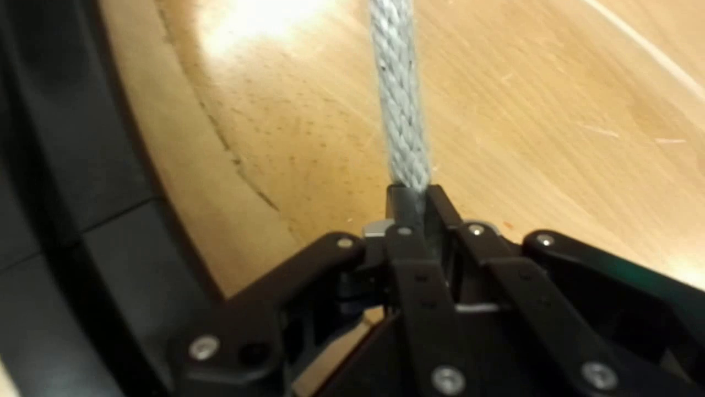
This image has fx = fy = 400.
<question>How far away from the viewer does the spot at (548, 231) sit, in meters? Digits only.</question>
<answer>0.124</answer>
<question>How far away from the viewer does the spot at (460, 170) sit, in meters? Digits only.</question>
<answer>0.232</answer>
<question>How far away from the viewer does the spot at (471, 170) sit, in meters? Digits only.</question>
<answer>0.232</answer>
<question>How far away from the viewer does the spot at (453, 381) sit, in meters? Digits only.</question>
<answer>0.067</answer>
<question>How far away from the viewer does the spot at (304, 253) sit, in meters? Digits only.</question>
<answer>0.114</answer>
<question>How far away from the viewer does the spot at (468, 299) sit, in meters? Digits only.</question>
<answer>0.120</answer>
